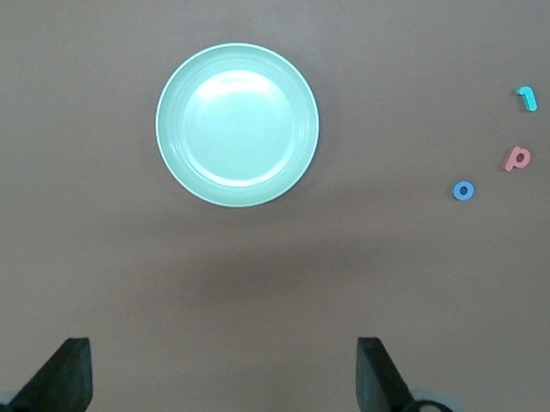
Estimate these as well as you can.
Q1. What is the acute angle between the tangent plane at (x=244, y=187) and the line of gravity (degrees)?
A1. 65

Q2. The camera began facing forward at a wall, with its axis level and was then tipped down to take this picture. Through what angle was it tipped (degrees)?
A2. 77

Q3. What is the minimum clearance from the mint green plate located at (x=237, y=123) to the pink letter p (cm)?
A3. 24.1

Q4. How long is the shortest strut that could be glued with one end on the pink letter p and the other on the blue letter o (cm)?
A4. 4.4

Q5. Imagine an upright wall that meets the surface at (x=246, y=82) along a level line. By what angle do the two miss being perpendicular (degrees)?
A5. 3

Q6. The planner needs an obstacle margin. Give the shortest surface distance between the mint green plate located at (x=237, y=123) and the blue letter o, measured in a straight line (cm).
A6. 18.6

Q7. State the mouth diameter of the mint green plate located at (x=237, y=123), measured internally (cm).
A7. 18.4

